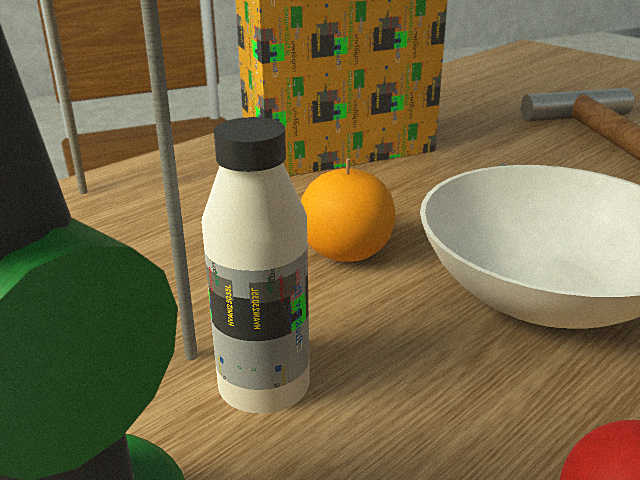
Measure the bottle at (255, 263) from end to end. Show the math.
Physical size ≈ 14.2 cm
Edges: (250, 117), (261, 412)
Size in pixels = sqrt((261 - 250)^2 + (412 - 117)^2) = 295 px
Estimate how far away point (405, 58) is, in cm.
57.5
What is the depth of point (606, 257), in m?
0.447
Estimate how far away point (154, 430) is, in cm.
32.8
